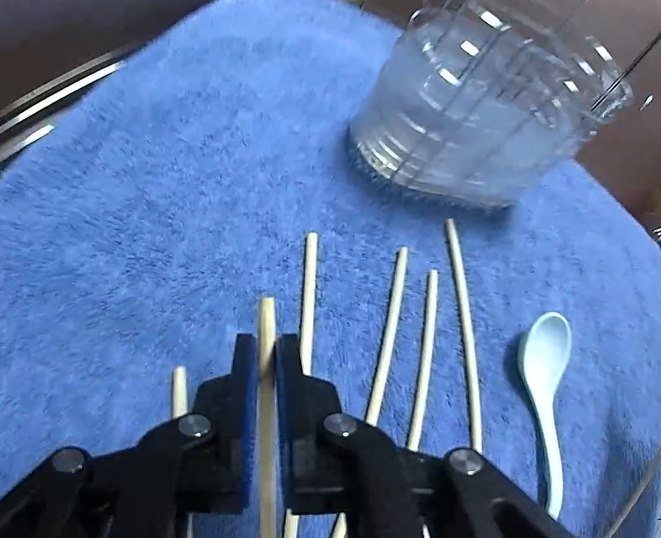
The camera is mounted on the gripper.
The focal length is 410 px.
Distance of the blue towel at (115, 257) from the lens? Answer in cm. Return JSON.
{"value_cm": 17.9}

Is point (84, 360) located more distant from the camera compared to the pale blue spoon at (545, 356)? Return JSON.
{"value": false}

Point (416, 136) closer than 14 centimeters to the lens? Return JSON.
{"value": false}

Give the depth of point (366, 278) relative to the camera. Answer in cm. Return JSON.
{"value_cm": 22.4}

Which of point (409, 137) and point (306, 87) is at the front, depth-wise? Return JSON.
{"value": "point (409, 137)"}

distance camera point (73, 415)
Answer in cm. Return JSON.
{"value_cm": 14.5}

From where this photo was taken, how far away is point (61, 7)? Answer in cm. Return JSON.
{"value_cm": 18.8}

